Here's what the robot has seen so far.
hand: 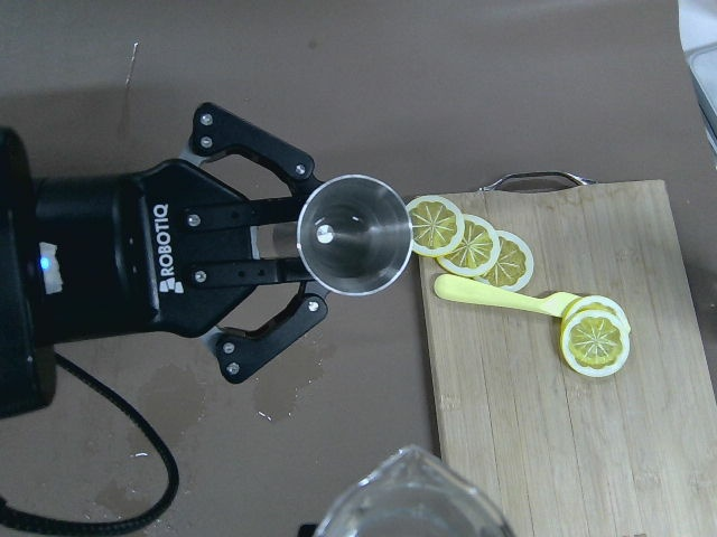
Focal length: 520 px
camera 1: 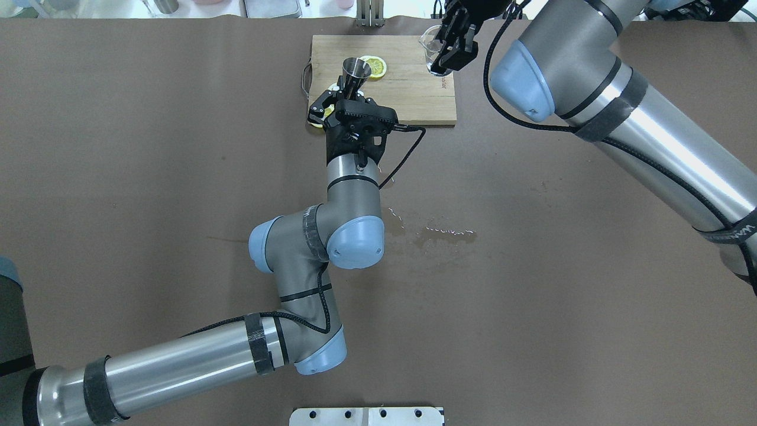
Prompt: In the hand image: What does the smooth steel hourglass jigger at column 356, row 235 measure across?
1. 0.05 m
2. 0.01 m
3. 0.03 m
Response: 1.

